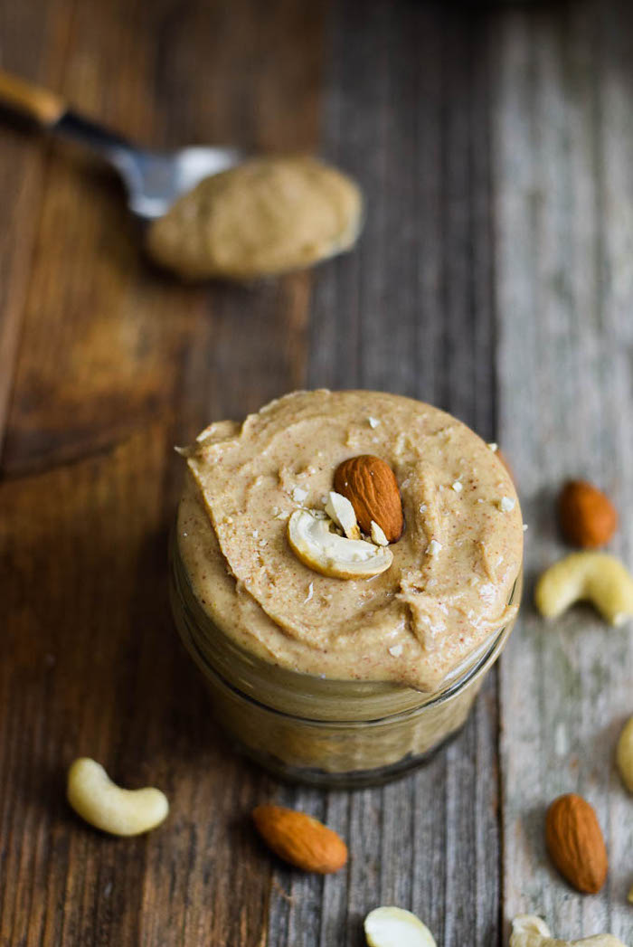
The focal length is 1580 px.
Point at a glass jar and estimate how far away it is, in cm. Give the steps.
Pixel: (324, 705)
Edges: (184, 645), (454, 733)
Span in pixels = sqrt((454 - 184)^2 + (733 - 645)^2) = 284 px
Actual span ≈ 5.9 cm
Distance = focal length * actual span / span in pixels = 1580 * 5.9 / 284 = 32.8 cm
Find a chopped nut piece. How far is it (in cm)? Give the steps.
Pixel: (334, 549)
Edges: (288, 528), (384, 570)
Span in pixels = sqrt((384 - 288)^2 + (570 - 528)^2) = 105 px
Actual span ≈ 2.1 cm
Distance = focal length * actual span / span in pixels = 1580 * 2.1 / 105 = 31.6 cm
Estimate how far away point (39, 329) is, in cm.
42.3
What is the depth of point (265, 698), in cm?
32.1
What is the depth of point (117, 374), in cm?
41.8
